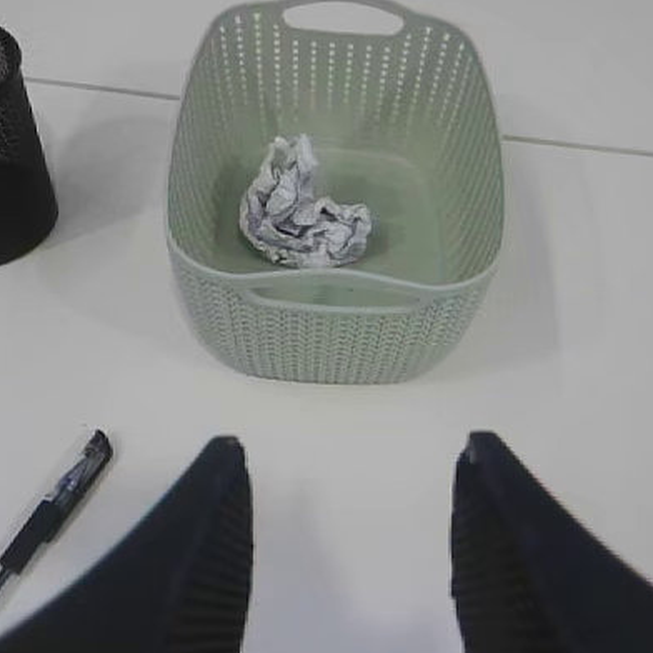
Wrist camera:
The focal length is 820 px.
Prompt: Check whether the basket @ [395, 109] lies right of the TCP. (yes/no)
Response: Yes

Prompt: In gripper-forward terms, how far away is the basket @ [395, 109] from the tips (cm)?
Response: 40.0 centimeters

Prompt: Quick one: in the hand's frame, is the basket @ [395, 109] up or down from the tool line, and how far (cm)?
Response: 3.5 centimeters down

